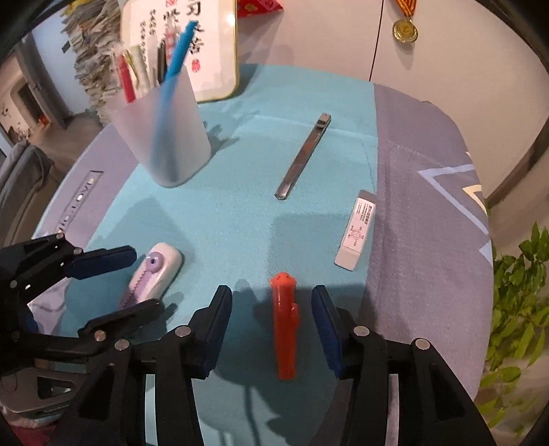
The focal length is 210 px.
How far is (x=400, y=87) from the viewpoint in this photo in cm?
39.3

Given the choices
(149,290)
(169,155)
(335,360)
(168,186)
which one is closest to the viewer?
(335,360)

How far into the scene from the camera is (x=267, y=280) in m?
0.14

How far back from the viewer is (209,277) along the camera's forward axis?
0.14 metres

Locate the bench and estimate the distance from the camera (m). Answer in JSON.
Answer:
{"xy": [429, 171], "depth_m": 0.182}

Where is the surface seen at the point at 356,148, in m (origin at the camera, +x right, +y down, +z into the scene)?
(0.083, -0.077, 0.197)

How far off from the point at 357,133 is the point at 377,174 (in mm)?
59

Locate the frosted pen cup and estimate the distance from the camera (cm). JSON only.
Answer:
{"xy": [162, 130], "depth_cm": 13.3}

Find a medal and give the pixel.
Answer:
[406, 29]

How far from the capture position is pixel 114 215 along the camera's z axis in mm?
174

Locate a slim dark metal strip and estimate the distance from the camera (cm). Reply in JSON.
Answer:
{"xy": [303, 158], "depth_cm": 19.0}

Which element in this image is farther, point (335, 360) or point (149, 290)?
point (149, 290)

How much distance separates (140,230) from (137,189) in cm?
5.3

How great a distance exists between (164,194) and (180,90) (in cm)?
9.7

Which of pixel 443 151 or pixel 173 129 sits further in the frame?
pixel 443 151

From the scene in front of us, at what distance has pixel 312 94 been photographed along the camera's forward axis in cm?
25.3

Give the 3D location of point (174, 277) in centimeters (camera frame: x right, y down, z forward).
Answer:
(-7.4, 4.0, 14.3)

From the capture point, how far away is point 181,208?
173mm

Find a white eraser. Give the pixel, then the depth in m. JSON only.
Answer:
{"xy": [357, 228], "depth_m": 0.145}

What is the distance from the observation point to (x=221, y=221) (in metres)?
0.17

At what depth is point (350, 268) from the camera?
0.14 meters

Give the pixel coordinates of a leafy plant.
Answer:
(517, 310)

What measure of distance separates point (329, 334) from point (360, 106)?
0.27 metres
